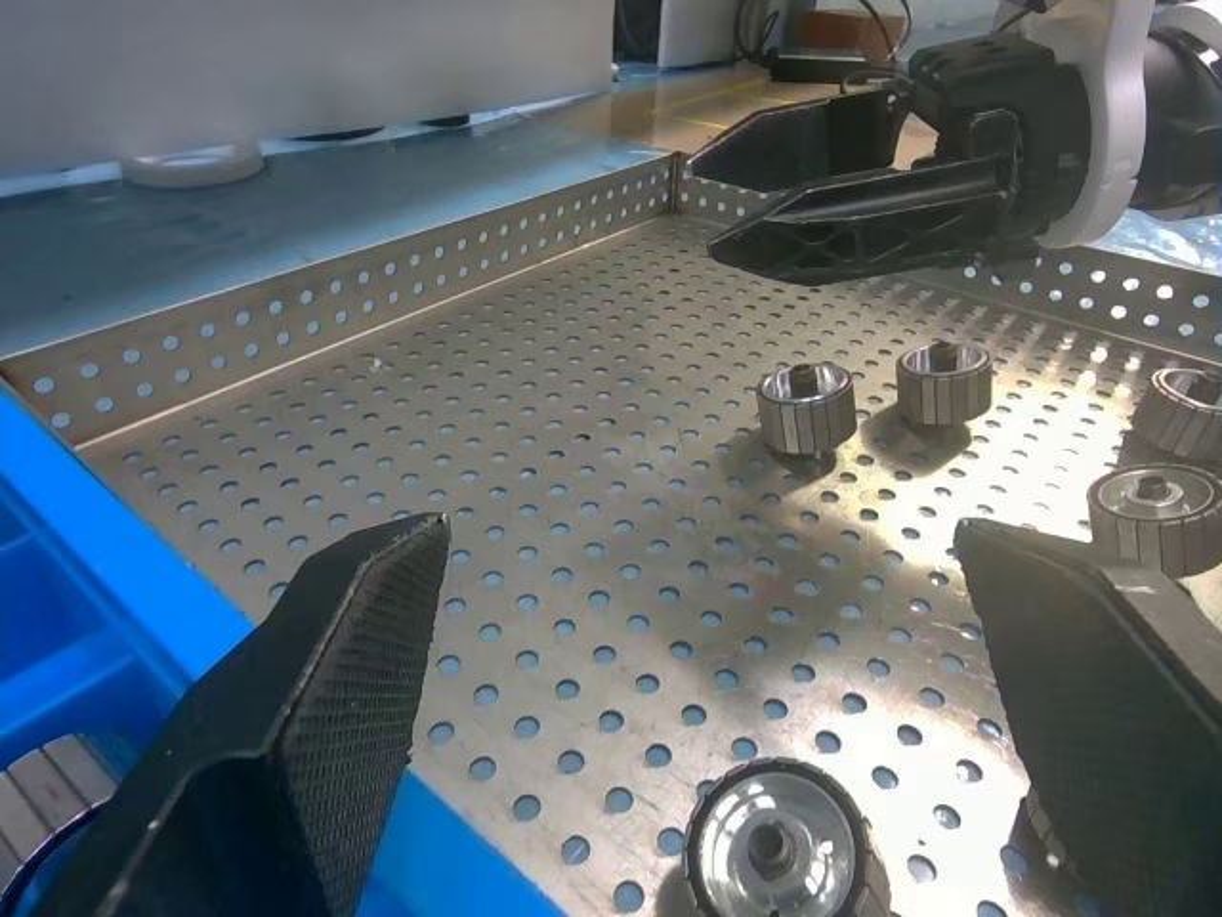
The physical width of the shiny grey metal roller at x=808, y=409 comes out to 3 centimeters.
Relative to the camera, the shiny grey metal roller at x=808, y=409 sits at a depth of 27 centimeters.
